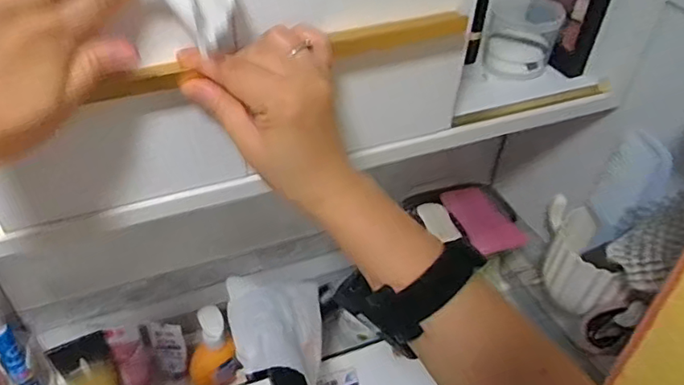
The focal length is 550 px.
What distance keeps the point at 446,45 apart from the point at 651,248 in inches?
9.75

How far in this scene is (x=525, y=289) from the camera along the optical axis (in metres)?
0.70

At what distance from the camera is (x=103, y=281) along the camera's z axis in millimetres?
612

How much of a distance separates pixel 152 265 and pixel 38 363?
0.16 metres

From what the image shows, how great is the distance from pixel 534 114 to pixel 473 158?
227 mm

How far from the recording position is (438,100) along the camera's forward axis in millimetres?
442

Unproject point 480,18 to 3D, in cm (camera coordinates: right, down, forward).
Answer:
(12.4, -15.9, 52.2)

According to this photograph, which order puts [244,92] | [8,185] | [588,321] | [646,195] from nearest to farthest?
[244,92]
[8,185]
[646,195]
[588,321]

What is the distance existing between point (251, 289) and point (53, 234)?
0.24 meters

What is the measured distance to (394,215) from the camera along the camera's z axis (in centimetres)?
34.1

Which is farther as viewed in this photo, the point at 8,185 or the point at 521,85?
the point at 521,85

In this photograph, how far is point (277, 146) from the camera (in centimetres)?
31.9

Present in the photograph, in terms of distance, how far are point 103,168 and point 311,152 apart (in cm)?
15.9

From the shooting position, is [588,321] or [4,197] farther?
[588,321]

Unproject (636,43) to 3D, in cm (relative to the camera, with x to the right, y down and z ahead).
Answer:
(24.4, -12.4, 49.0)

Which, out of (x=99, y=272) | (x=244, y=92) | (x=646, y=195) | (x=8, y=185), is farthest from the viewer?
(x=99, y=272)

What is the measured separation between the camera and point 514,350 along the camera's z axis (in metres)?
0.31

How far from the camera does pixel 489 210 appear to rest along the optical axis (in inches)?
24.76

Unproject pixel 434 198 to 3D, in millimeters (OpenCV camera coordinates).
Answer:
(106, 8, 660)

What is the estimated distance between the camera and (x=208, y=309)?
2.016 ft

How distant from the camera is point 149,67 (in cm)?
32.1

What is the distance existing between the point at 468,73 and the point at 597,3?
116 mm
